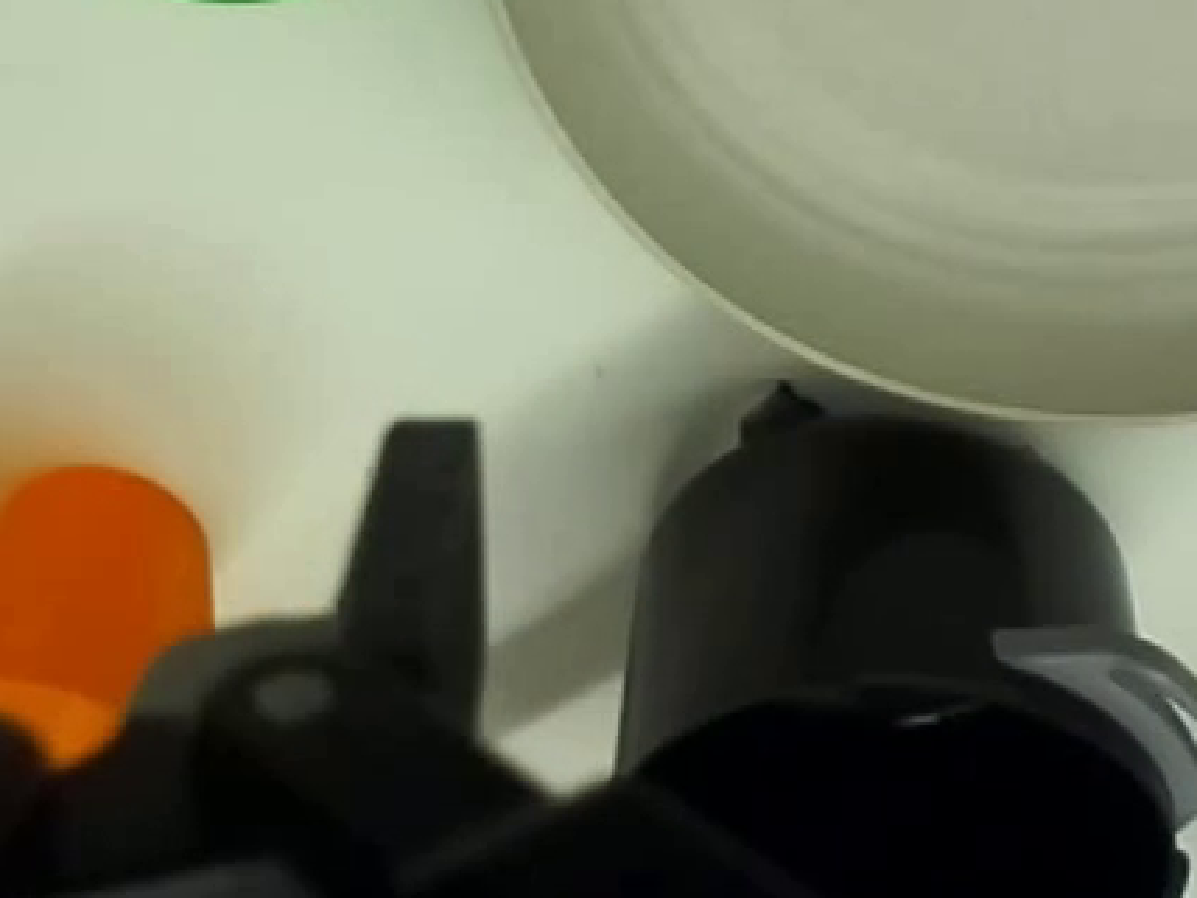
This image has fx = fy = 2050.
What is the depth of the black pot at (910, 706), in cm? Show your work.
True size: about 12.1 cm
Opposite edges: (670, 506), (1172, 837)
Apparent size = sqrt((1172 - 670)^2 + (837 - 506)^2) = 601 px
Depth = focal length * true size / apparent size = 2050 * 12.1 / 601 = 41.3 cm
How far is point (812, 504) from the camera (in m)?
0.418
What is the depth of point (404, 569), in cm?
13.2
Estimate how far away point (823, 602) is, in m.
0.393
